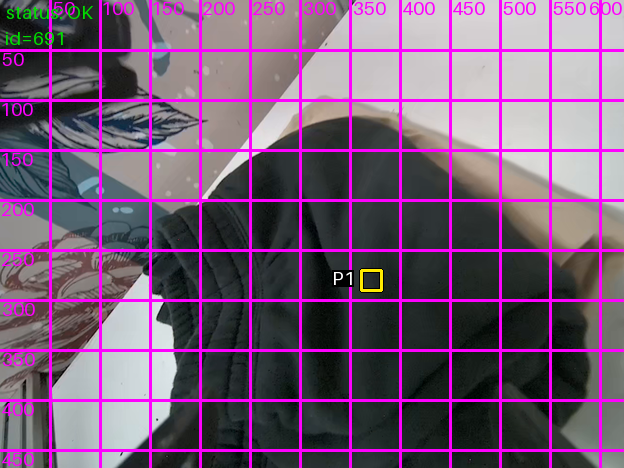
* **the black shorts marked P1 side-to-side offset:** right by 10 mm
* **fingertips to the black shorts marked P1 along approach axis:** 82 mm
